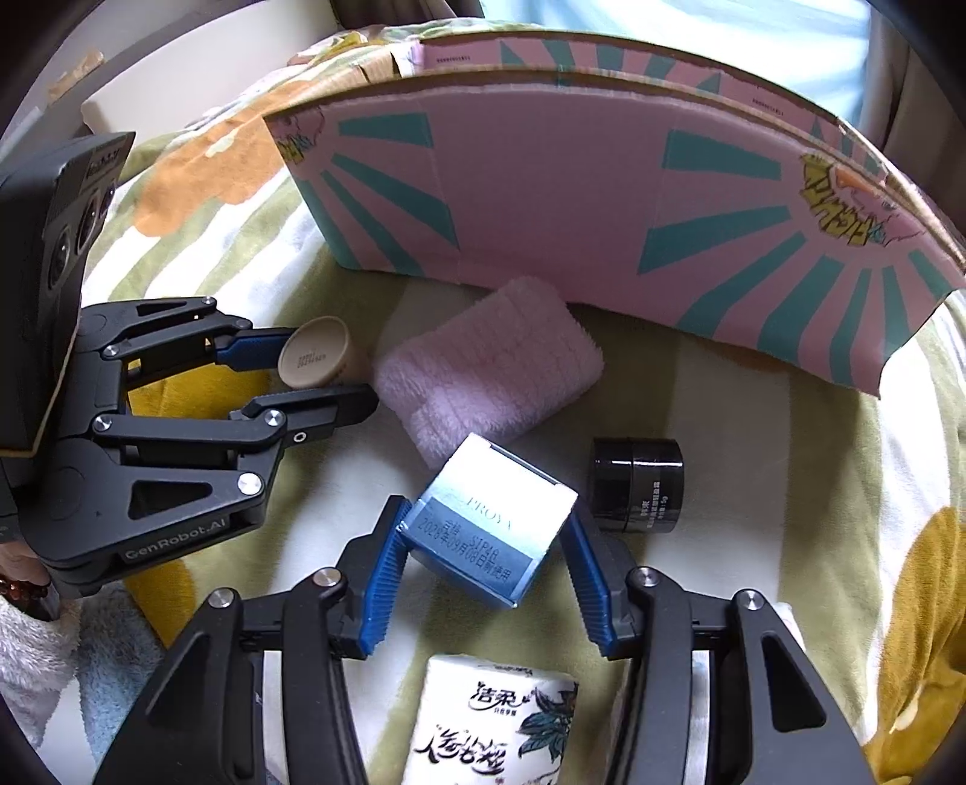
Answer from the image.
need width of the blue-and-white carton
(1) 24 mm (2) 38 mm
2
Tell me the distance from the viewpoint to the blue-and-white carton.
(1) 56 mm (2) 99 mm (3) 306 mm (4) 174 mm
2
